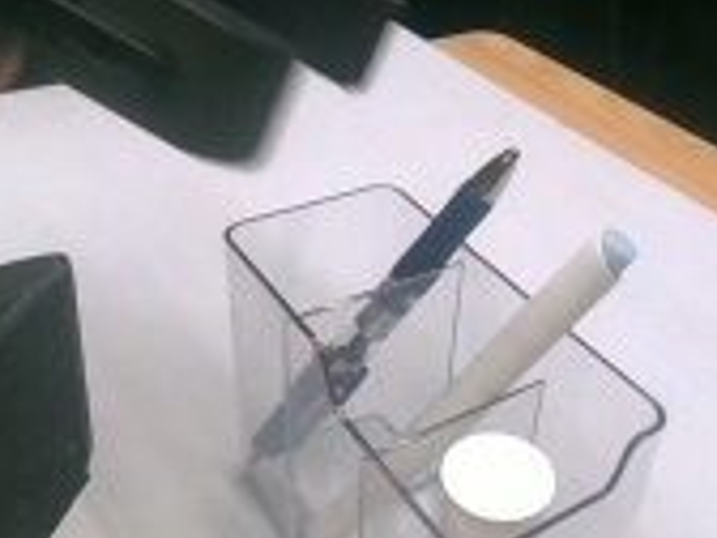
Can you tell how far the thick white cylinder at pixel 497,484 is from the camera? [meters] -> 0.212 m
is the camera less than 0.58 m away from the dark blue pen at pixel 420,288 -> yep
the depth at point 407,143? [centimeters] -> 54.6 cm
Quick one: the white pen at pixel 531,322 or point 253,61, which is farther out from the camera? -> the white pen at pixel 531,322
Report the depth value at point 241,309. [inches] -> 11.0 in
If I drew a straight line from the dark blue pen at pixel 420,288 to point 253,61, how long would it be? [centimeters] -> 13.8 cm
